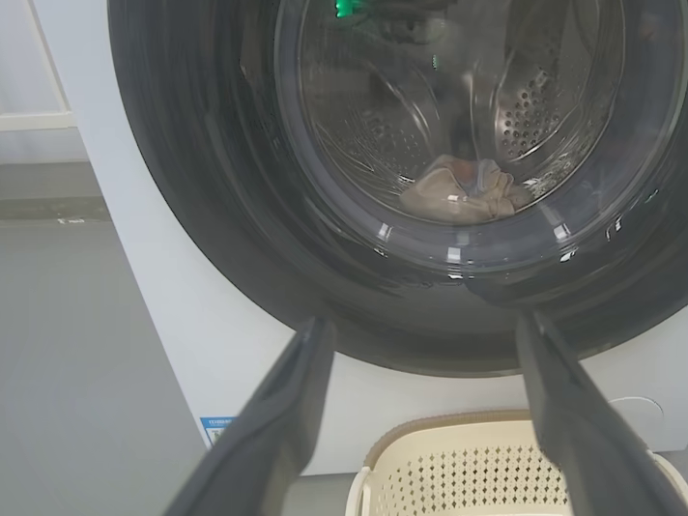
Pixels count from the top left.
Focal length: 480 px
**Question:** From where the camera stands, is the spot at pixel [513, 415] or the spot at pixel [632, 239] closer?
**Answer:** the spot at pixel [632, 239]

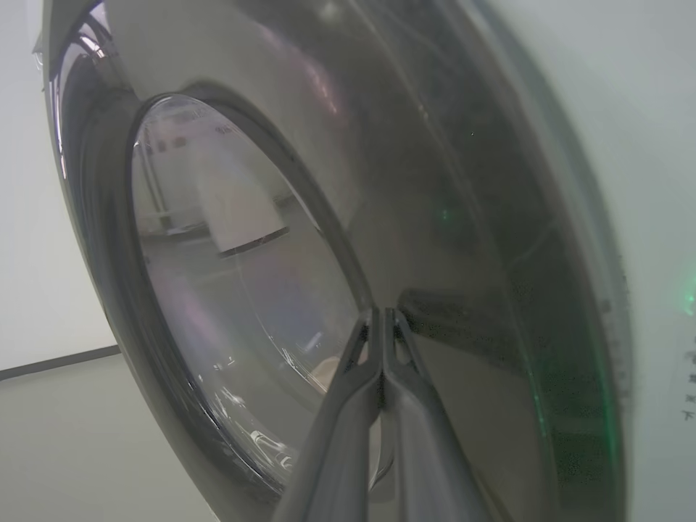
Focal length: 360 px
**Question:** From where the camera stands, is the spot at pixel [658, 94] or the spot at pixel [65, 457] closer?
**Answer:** the spot at pixel [658, 94]

